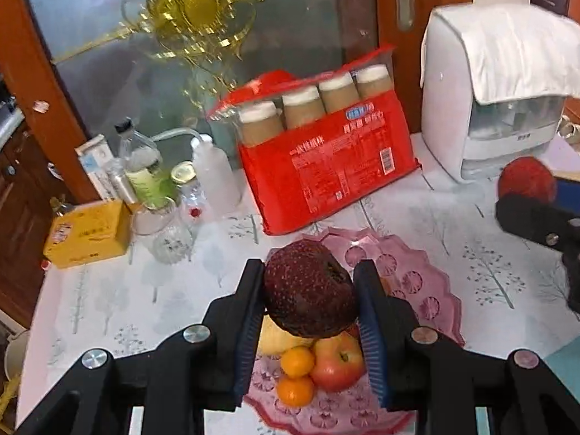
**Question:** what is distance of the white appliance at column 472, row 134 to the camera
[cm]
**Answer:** It's roughly 49.0 centimetres from the lens.

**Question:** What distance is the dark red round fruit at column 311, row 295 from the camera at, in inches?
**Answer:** It's about 3.9 inches away.

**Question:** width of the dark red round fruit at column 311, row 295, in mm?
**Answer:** Around 29 millimetres, I'd say.

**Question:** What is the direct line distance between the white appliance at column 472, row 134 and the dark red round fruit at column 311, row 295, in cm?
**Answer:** Estimated: 48.3 centimetres.

